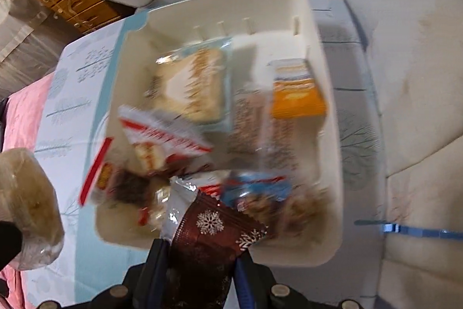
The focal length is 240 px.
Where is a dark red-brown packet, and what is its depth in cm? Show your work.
Location: (213, 234)
Endpoints: (171, 245), (231, 279)
Apparent size = √((231 − 171)² + (279 − 245)²) = 69 px
Actual size ≈ 3.3 cm
Distance from the camera = focal length × actual size ÷ apparent size = 240 × 3.3 ÷ 69 = 11.5 cm
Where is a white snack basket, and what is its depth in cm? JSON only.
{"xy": [270, 24], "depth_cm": 27.5}
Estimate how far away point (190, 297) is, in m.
0.109
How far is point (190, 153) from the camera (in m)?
0.214
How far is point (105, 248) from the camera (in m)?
0.343
